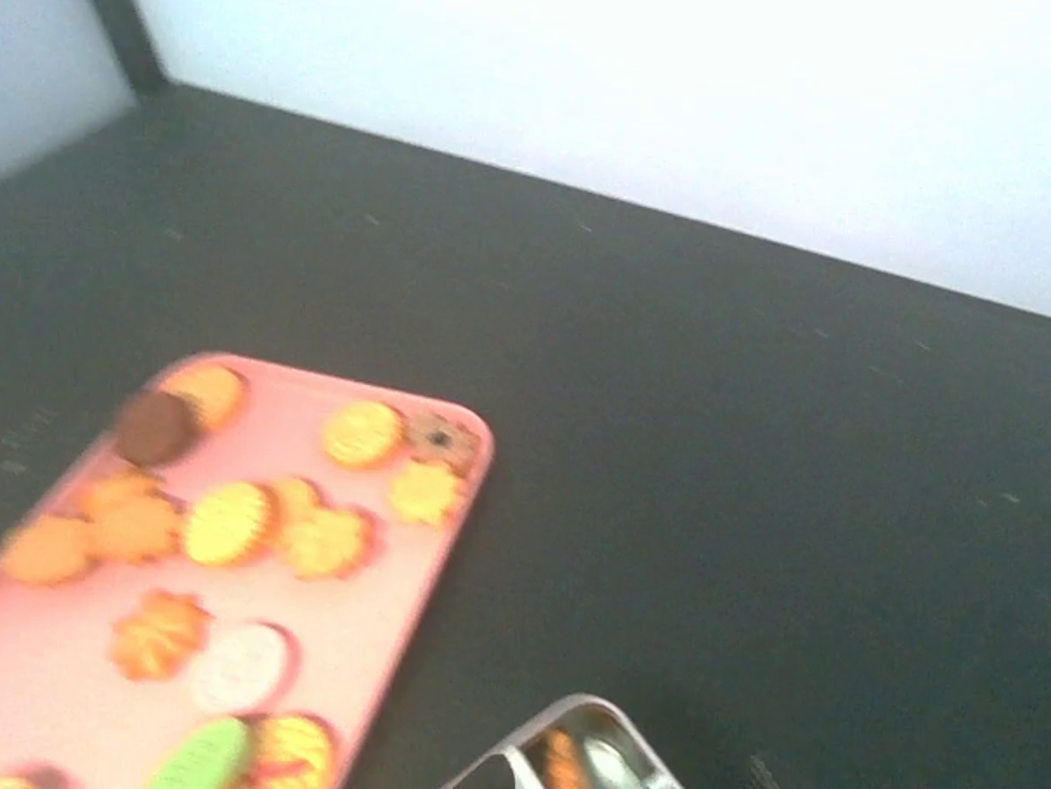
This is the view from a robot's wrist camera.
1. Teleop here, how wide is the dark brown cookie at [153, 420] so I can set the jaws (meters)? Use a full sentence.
For the dark brown cookie at [153, 420], the width is 0.044m.
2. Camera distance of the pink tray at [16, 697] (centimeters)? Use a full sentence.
The pink tray at [16, 697] lies at roughly 34.5cm from the camera.
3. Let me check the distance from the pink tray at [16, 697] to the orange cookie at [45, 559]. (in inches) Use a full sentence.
Measured in 3D, the distance from the pink tray at [16, 697] to the orange cookie at [45, 559] is 2.6in.
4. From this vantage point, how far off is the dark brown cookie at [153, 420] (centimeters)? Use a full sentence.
Relative to the camera, the dark brown cookie at [153, 420] sits at a depth of 42.9cm.
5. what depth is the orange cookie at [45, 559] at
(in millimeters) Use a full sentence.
The z-distance from the camera to the orange cookie at [45, 559] is 377mm.
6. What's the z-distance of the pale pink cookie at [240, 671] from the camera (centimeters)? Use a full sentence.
From the lens, the pale pink cookie at [240, 671] is about 35.1cm away.
